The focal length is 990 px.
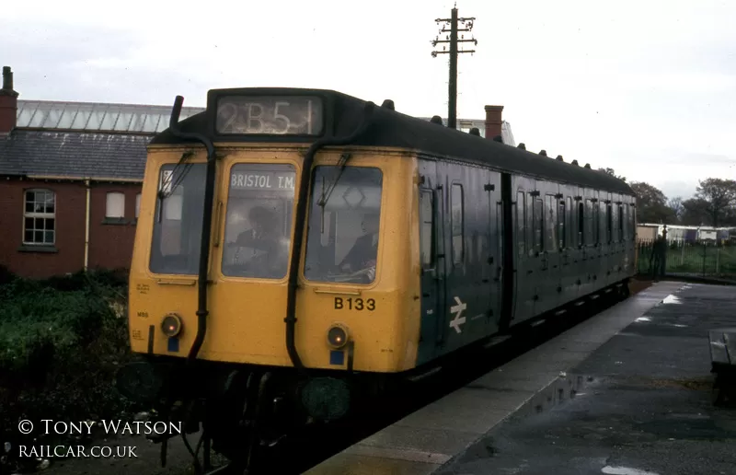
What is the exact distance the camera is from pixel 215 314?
26.2 feet

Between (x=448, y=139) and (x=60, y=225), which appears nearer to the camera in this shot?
(x=448, y=139)

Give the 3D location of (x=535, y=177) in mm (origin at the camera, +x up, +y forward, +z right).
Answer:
(811, 13367, 2261)

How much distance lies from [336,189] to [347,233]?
0.36m

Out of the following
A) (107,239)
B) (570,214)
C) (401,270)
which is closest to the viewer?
(401,270)

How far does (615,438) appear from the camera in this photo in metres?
8.10

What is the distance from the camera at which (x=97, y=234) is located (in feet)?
109

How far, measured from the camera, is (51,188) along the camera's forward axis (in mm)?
33469

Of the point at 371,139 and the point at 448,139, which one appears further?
the point at 448,139

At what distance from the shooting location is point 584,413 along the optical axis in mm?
9141

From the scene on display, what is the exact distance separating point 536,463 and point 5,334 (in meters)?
12.9

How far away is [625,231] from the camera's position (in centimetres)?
2336

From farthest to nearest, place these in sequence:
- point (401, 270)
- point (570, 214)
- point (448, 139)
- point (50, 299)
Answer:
point (50, 299), point (570, 214), point (448, 139), point (401, 270)

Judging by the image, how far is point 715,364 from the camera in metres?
9.49

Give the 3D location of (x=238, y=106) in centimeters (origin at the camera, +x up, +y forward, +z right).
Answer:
(107, 811, -106)

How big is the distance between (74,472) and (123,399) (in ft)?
9.24

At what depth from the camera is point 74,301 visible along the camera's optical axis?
2164 centimetres

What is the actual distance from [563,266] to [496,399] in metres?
5.66

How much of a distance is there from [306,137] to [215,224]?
1024 mm

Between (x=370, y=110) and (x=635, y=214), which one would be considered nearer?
(x=370, y=110)

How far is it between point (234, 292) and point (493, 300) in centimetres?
376

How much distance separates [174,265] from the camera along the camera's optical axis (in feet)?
27.0

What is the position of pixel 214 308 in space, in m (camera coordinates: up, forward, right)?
(-0.57, 7.99, -1.23)
